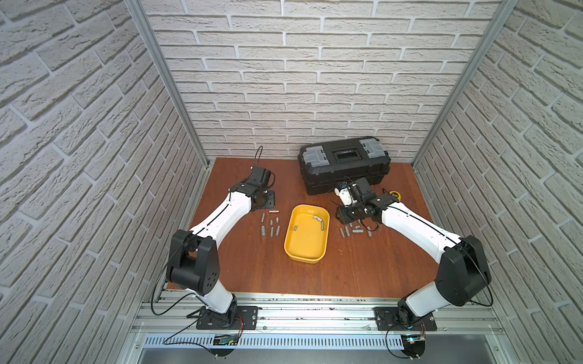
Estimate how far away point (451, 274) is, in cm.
44.4
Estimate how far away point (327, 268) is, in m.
0.87
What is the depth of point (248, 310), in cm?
76.8
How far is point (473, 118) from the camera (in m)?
0.86
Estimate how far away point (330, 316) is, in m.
0.78
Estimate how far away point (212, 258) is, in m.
0.46
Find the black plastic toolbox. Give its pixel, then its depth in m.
(324, 167), 0.974 m
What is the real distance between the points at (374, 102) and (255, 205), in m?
0.73
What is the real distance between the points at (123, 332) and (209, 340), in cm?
26.7
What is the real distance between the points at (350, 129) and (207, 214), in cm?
81.1
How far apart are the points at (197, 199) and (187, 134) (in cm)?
32.2
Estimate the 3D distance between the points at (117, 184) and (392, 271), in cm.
99.5
